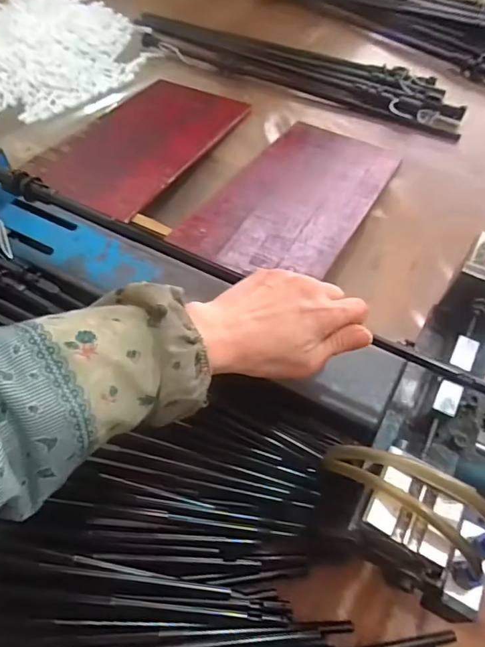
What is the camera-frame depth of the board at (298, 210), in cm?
58.9
